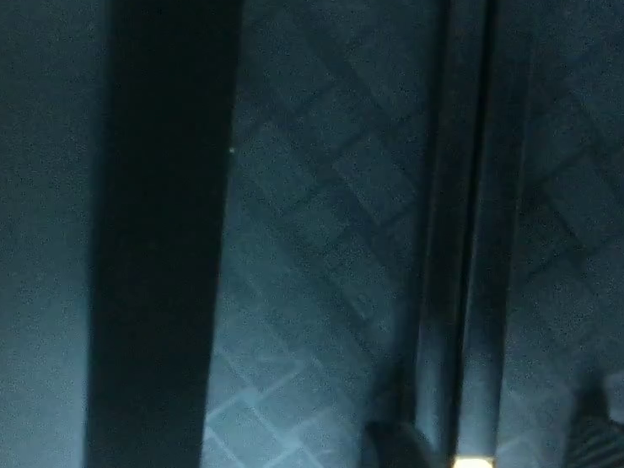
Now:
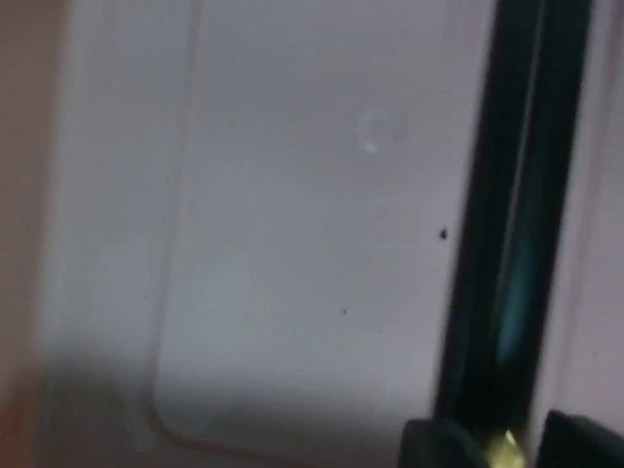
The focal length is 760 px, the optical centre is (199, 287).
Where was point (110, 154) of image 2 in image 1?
out of view
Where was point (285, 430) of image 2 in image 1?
out of view
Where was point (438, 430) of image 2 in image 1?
on the gripper
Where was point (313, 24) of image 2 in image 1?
out of view
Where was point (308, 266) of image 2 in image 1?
out of view
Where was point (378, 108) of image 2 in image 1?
out of view
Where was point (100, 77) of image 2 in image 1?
out of view
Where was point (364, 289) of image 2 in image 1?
out of view
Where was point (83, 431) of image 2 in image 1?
out of view
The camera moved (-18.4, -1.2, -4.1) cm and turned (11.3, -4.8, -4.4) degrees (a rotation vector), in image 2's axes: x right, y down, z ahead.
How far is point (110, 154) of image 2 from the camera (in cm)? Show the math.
Match in image 1: out of view, so can't triangulate
Depth ≈ 20.4 cm
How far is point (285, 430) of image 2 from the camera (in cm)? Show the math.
Match in image 1: out of view, so can't triangulate
Depth ≈ 19.7 cm
